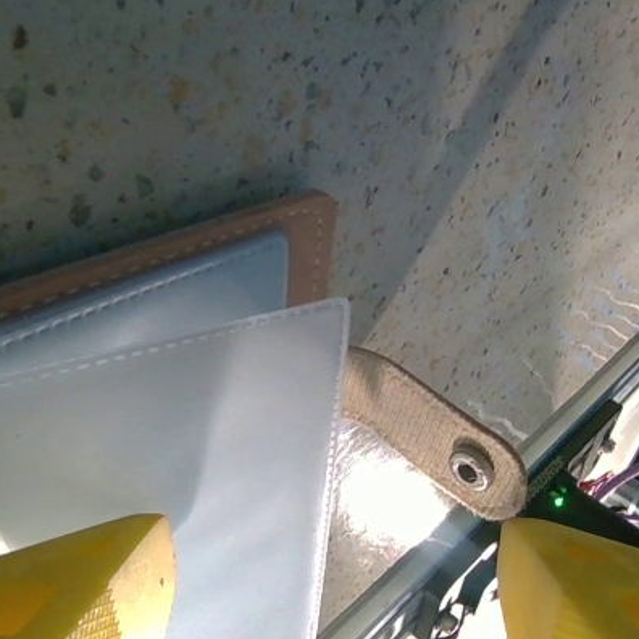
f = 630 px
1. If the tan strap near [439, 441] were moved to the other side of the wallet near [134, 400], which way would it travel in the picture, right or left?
left
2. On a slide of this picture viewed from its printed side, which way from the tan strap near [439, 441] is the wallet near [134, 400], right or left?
left
